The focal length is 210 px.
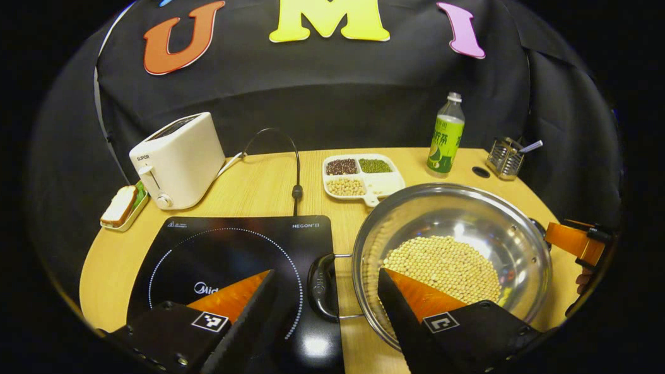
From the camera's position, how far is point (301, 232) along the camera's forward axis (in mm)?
242

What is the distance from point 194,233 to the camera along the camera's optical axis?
228mm

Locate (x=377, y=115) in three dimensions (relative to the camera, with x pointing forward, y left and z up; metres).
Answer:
(0.550, -0.132, 0.238)

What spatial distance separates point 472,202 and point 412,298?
210 mm

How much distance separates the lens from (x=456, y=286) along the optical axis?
179 mm

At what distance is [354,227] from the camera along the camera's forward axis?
0.29 m

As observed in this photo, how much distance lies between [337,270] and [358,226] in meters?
0.09

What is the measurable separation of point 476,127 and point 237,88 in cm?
76.7

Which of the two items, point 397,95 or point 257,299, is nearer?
point 257,299

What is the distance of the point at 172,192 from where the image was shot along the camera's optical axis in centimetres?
28.8

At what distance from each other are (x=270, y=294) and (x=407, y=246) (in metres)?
0.18

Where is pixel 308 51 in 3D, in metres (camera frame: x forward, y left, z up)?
(0.429, 0.067, 0.418)

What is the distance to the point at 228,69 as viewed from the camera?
0.42m

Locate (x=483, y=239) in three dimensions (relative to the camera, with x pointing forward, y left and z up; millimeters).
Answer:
(221, -217, -86)

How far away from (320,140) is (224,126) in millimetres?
302

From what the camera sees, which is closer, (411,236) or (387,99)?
(411,236)

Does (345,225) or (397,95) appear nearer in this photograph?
(345,225)

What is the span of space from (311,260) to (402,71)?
1.884 feet

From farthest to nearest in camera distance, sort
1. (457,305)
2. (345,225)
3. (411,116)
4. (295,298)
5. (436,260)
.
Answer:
(411,116)
(345,225)
(436,260)
(295,298)
(457,305)

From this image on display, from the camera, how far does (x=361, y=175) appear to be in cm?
38.3

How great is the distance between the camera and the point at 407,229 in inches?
9.74

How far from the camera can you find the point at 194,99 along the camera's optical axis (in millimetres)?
448

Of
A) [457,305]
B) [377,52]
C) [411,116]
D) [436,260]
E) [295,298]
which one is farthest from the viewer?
[411,116]
